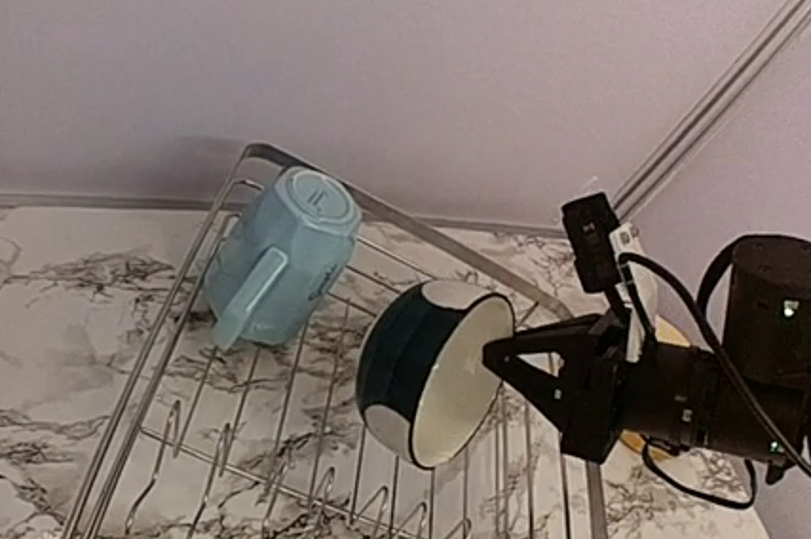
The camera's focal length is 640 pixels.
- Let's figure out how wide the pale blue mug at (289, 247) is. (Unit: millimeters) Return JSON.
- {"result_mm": 73}
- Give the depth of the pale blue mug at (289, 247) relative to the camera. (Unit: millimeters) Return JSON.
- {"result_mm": 395}
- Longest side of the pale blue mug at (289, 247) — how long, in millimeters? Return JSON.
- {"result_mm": 132}
